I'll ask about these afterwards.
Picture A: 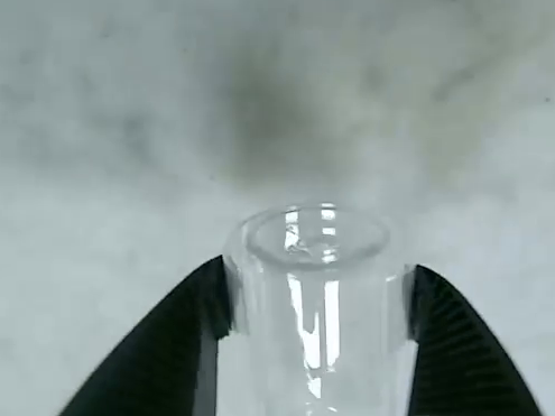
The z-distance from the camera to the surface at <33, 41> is 15.0 cm.
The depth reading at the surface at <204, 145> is 16.2 cm.
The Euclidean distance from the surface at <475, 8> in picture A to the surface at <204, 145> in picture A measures 8.8 cm.
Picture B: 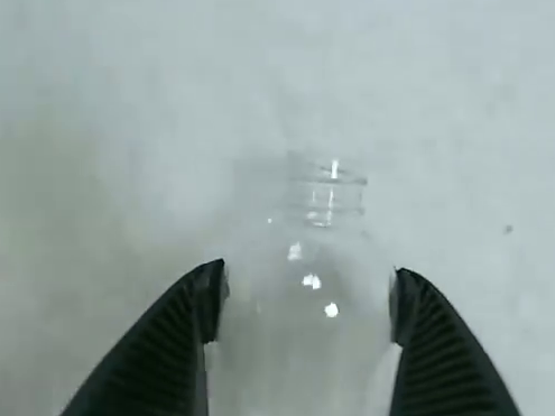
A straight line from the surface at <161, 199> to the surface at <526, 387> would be 13.2 cm long.
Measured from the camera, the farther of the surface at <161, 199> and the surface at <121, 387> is the surface at <161, 199>.
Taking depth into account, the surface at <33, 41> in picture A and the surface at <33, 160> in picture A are 3.7 cm apart.
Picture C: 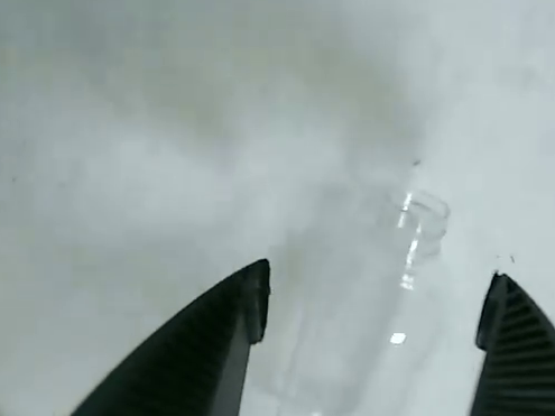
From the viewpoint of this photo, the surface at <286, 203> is 16.0 cm away.
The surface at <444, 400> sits 18.5 cm from the camera.
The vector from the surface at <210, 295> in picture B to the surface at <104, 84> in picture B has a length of 9.4 cm.
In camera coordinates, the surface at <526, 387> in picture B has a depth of 15.2 cm.
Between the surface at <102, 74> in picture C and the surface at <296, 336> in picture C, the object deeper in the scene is the surface at <296, 336> in picture C.
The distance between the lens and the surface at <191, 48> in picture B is 17.7 cm.
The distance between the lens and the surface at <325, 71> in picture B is 16.9 cm.
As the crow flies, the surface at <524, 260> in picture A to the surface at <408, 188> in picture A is 5.2 cm.
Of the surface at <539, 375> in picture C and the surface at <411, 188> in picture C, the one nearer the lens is the surface at <539, 375> in picture C.
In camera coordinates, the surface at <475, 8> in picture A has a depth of 13.7 cm.
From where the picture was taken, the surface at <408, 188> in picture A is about 16.3 cm away.
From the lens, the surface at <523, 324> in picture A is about 18.4 cm away.
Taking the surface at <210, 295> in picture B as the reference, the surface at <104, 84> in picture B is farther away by 5.5 cm.
